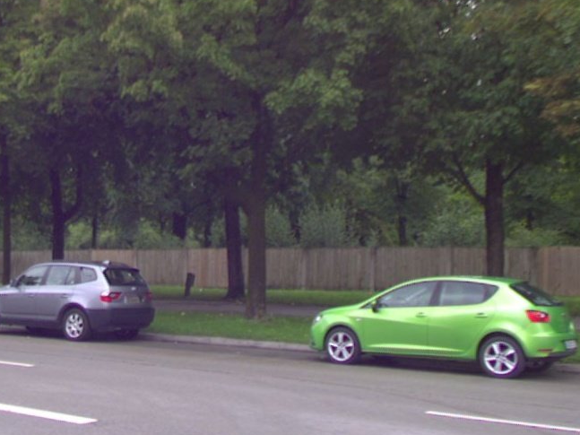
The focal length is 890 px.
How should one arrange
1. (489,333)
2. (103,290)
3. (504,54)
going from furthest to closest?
(504,54)
(103,290)
(489,333)

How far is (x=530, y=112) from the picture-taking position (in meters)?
19.7

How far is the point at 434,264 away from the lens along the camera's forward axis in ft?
121

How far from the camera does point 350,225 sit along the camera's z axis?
1545 inches

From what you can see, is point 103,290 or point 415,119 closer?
point 103,290

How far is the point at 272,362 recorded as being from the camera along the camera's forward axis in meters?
14.7

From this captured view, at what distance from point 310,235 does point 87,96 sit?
729 inches

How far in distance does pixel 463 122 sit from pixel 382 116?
2236mm

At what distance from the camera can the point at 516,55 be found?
66.1 ft

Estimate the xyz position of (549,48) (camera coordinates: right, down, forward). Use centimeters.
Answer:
(429, -278, 1678)

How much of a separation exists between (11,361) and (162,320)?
8353 millimetres

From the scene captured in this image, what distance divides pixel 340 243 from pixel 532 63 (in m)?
20.0

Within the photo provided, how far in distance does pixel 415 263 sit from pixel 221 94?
1914 cm

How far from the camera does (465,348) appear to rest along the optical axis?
45.5 feet

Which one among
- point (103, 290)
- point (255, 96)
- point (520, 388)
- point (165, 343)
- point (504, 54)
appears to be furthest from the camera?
point (504, 54)

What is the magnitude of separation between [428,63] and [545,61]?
7.64 feet

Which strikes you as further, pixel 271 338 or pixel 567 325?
pixel 271 338

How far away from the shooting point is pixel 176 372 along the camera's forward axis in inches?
492

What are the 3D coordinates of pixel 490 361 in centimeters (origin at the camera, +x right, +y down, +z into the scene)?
(276, 200, 1364)

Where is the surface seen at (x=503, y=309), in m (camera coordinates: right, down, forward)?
(2.92, 1.29, 13.64)

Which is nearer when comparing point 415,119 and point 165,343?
point 165,343

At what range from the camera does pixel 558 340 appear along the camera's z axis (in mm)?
13484

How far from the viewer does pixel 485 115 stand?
796 inches
